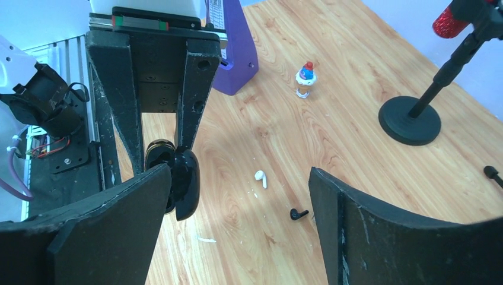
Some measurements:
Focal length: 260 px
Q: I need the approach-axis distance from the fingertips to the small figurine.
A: Roughly 324mm
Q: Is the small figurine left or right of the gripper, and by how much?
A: Right by 115mm
